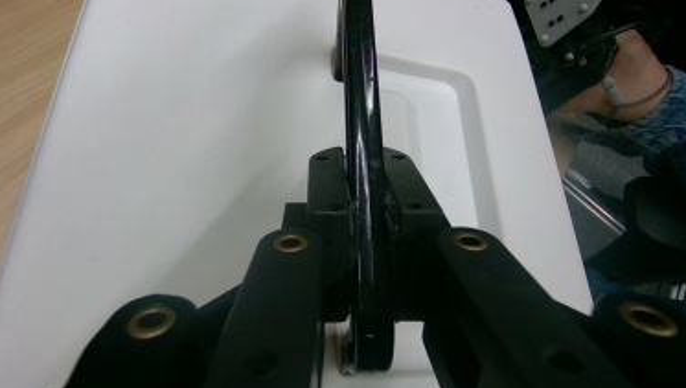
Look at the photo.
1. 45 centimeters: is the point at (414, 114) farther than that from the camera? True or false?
false
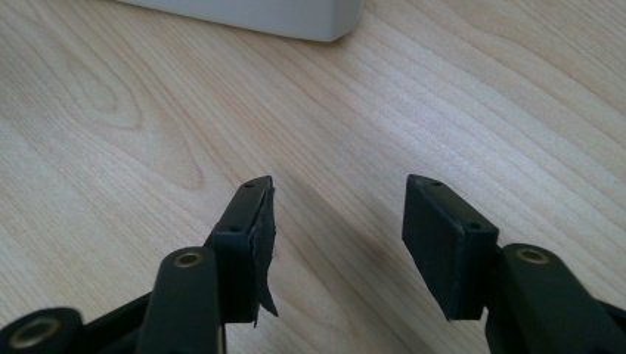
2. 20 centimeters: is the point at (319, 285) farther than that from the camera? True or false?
false
